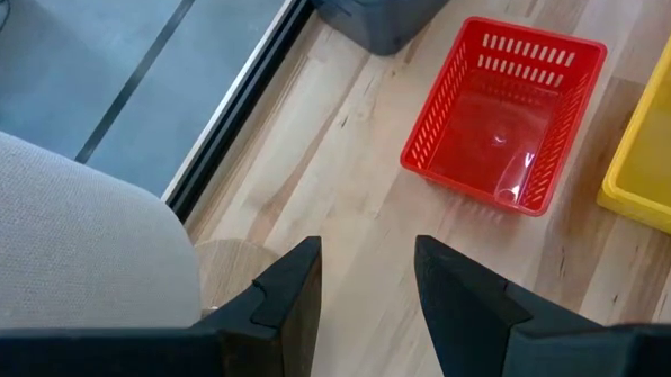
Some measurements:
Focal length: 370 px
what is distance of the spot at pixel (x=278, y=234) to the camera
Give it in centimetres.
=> 35.7 cm.
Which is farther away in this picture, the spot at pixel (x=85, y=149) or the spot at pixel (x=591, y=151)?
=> The spot at pixel (x=85, y=149).
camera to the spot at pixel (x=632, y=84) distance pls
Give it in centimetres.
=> 31.9 cm.
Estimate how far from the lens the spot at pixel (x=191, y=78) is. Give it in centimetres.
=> 162.6 cm.
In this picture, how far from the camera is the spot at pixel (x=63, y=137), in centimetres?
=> 171.1 cm.
